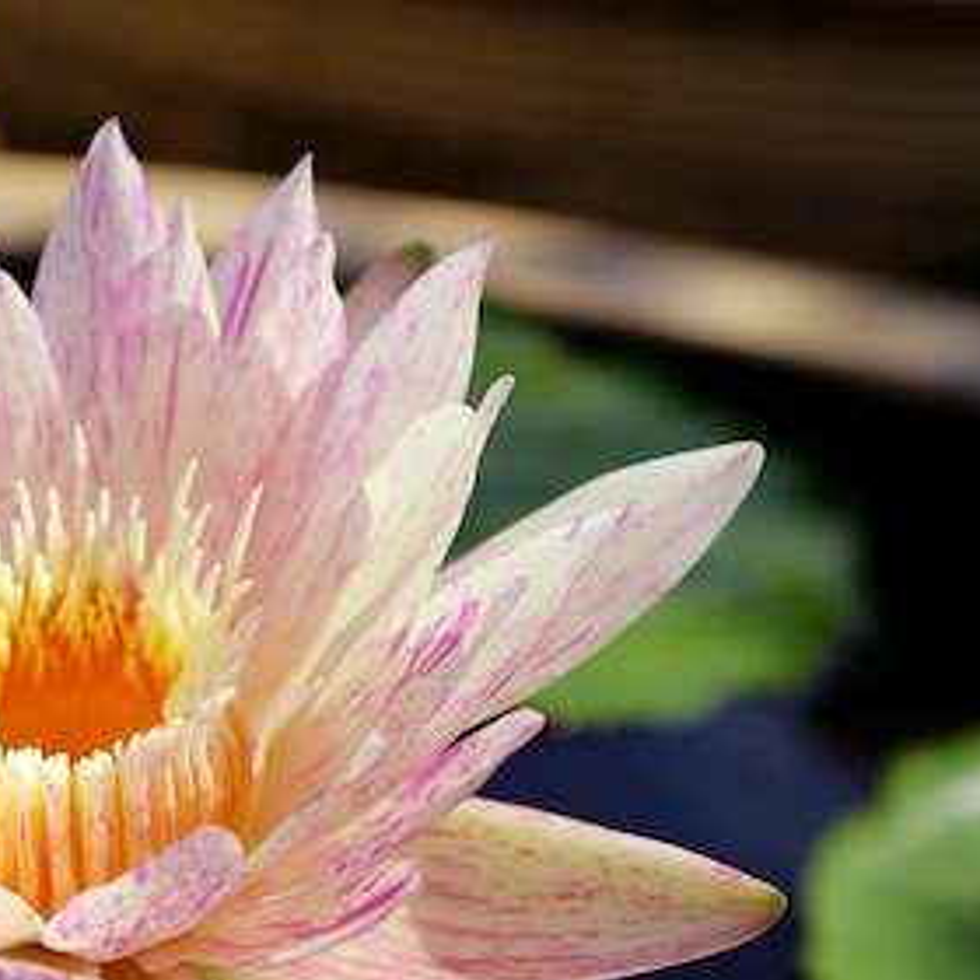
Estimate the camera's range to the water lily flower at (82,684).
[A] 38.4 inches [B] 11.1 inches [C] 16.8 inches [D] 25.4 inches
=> B
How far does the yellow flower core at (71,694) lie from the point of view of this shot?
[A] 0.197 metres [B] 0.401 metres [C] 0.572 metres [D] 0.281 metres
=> D
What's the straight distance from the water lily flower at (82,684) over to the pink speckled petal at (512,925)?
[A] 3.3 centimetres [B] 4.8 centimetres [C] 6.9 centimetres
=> B
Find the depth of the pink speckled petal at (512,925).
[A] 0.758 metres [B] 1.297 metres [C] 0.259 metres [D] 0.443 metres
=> C
